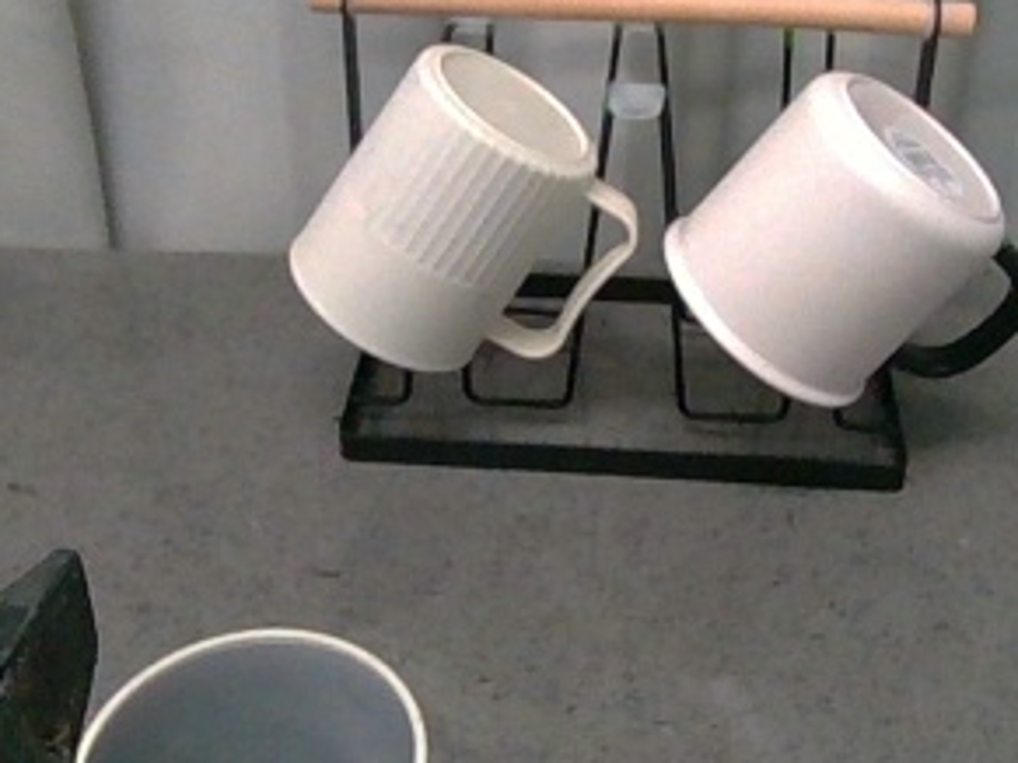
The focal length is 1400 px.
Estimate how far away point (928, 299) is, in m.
0.478
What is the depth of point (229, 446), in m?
0.570
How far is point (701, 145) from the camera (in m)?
0.601
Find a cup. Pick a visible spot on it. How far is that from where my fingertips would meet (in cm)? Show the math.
Where the fingertips would meet: at (633, 589), depth ≈ 10.0 cm
Cup: at (463, 180), depth ≈ 48.0 cm
Ahead = object depth − fingertip depth = 48.0 − 10.0 = 38.0 cm
Right of the fingertips ≈ -2.9 cm
Down from the fingertips ≈ -5.5 cm
Straight-line distance = √(ahead² + right² + down²) = √(38.0² + (-2.9)² + (-5.5)²) = 38.5 cm
